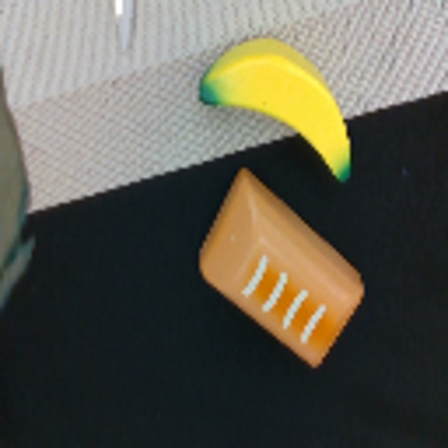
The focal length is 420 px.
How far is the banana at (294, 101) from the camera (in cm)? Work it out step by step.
Real size ≈ 6.5 cm
Opposite edges: (221, 60), (346, 130)
Apparent size = √((346 − 221)² + (130 − 60)²) = 143 px
Distance = focal length × real size / apparent size = 420 × 6.5 / 143 = 19.1 cm
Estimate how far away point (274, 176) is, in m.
0.235
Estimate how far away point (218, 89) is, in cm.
19.8
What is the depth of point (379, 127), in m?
0.226
